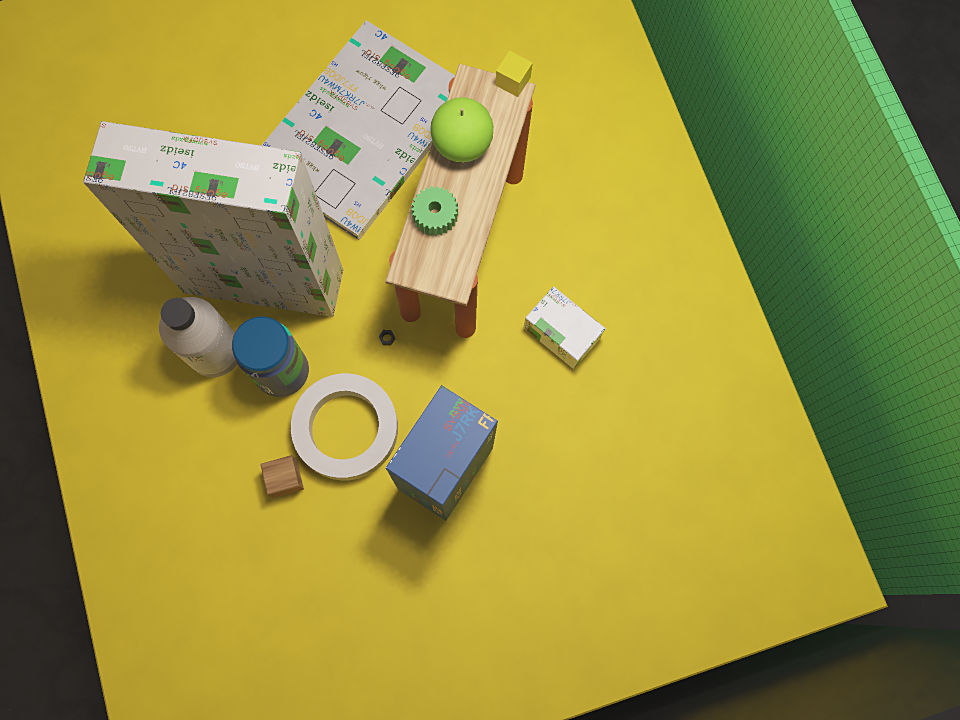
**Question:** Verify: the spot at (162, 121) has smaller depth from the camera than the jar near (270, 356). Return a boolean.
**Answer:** False

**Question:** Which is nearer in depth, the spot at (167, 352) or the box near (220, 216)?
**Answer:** The box near (220, 216)

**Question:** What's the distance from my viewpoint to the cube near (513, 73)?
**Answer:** 91.0 cm

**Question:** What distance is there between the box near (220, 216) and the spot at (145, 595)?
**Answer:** 42.8 cm

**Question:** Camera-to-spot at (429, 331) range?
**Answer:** 104.1 cm

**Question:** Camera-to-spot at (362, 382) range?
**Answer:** 100.0 cm

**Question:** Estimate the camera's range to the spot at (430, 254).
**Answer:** 88.8 cm

